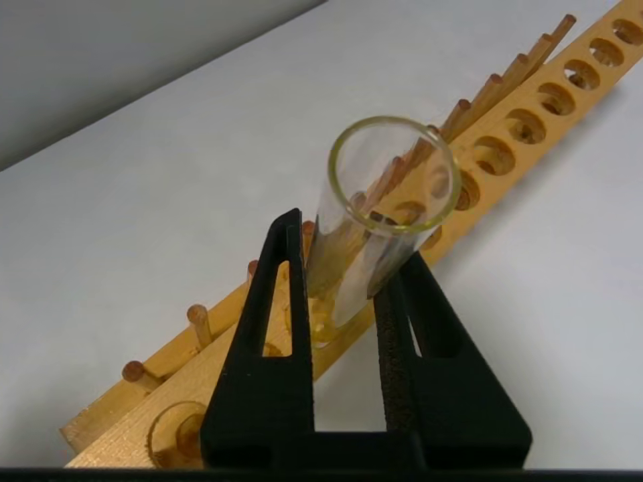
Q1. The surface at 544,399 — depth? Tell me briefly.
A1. Somewhere near 256 millimetres.

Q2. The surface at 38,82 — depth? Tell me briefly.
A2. Somewhere near 254 millimetres.

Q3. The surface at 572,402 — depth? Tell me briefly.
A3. Somewhere near 257 millimetres.

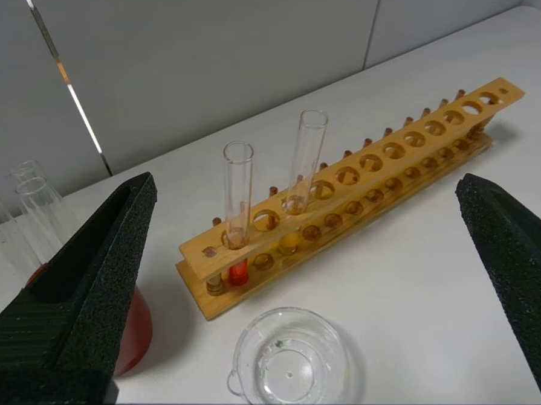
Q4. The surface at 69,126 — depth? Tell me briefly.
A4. Somewhere near 407 millimetres.

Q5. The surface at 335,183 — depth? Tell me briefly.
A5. Somewhere near 353 millimetres.

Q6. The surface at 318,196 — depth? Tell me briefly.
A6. Somewhere near 353 millimetres.

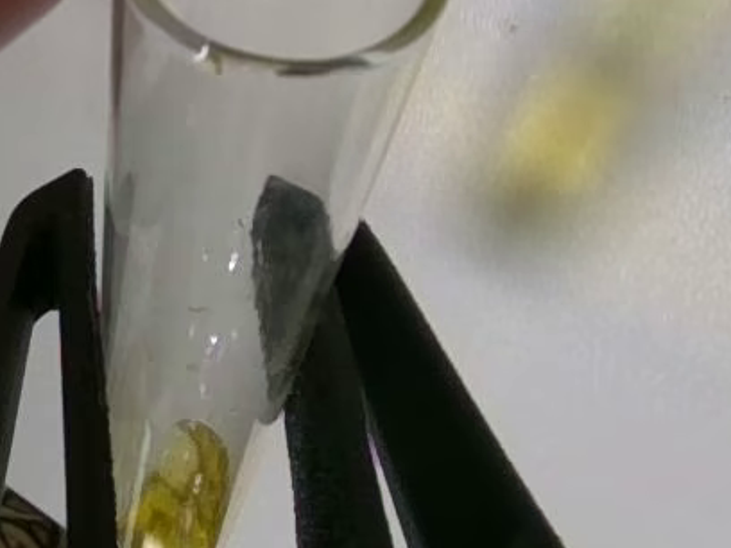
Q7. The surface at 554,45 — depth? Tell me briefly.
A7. Somewhere near 209 millimetres.

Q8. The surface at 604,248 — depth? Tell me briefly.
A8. Somewhere near 231 millimetres.

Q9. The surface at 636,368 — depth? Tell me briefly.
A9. Somewhere near 247 millimetres.

